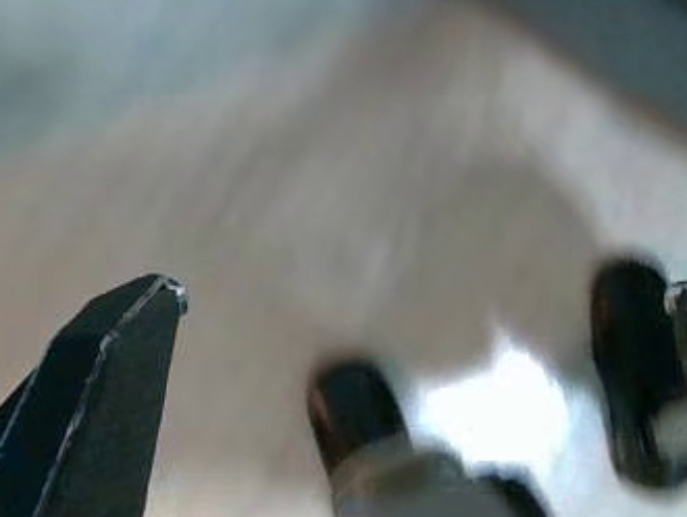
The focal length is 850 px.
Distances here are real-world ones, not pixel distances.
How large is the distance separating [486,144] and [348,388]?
0.226 metres

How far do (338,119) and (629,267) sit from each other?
266 mm

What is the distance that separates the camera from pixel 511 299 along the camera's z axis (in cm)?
69.4

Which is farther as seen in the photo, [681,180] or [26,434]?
[681,180]

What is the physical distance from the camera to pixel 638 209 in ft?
2.295

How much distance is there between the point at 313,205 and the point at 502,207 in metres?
0.156

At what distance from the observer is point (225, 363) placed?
26.58 inches

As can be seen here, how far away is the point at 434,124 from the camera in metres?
0.688

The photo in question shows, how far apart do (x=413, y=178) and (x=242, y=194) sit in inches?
5.47

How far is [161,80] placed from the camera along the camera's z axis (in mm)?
682

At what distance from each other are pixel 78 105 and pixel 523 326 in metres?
0.402

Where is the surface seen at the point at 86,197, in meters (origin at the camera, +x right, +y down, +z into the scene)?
(-0.203, -0.050, 0.677)

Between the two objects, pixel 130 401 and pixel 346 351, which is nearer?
pixel 130 401

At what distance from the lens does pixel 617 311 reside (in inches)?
26.12

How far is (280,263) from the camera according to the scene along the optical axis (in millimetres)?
683

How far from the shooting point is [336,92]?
68.3 cm

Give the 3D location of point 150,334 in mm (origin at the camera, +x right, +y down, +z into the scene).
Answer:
(-23, 9, 102)

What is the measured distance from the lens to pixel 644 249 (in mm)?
700

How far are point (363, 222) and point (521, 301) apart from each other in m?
0.145

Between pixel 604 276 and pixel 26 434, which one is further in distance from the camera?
pixel 604 276

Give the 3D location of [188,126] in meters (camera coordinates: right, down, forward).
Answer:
(-0.124, -0.107, 0.681)
